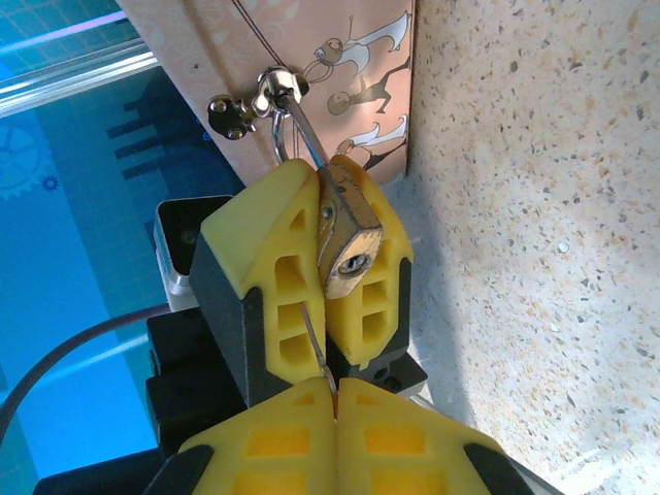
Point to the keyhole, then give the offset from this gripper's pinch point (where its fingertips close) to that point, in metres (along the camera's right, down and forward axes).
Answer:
(352, 264), offset (0.004, -0.031, 0.016)

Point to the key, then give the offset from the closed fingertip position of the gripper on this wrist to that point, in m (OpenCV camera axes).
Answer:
(314,340), offset (-0.006, -0.009, 0.023)

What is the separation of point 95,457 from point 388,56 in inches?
30.44

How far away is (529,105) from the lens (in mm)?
128

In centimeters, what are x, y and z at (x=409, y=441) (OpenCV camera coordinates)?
(1.4, 3.5, 7.3)

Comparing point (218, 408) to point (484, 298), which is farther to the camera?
point (484, 298)

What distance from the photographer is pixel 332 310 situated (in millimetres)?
132

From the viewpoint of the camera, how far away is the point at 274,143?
0.493ft

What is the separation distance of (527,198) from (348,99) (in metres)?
0.08

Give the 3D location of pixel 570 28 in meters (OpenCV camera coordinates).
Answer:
(0.062, -0.058, 0.104)

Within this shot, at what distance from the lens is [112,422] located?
0.67 m

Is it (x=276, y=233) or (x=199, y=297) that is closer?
(x=276, y=233)

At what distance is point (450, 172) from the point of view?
196 millimetres

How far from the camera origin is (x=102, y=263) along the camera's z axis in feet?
2.33

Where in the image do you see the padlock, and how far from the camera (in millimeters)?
[349, 231], 101 millimeters

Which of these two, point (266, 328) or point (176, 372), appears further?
point (176, 372)

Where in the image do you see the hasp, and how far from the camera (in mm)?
(229,118), 143 mm

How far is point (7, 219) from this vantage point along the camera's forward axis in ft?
2.33

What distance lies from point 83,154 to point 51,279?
234mm

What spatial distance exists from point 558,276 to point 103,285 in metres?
0.74

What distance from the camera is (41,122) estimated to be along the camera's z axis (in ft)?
2.42
